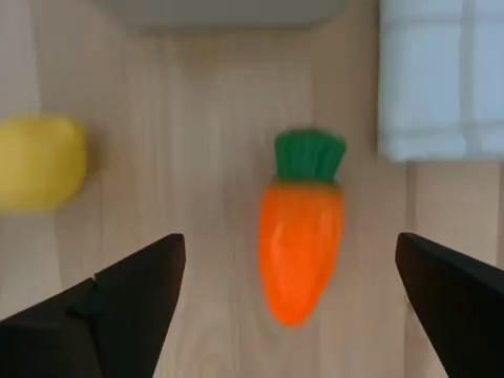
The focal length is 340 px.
Question: Measuring how far the yellow lemon is from the carrot, with the tape's end hooked on the yellow lemon, which way does the tape run across the photo: right or left?
a: right
b: left
Answer: a

Question: Would the yellow lemon be in the half of this photo touching the neighbouring image if the neighbour went on the left?
a: no
b: yes
Answer: b

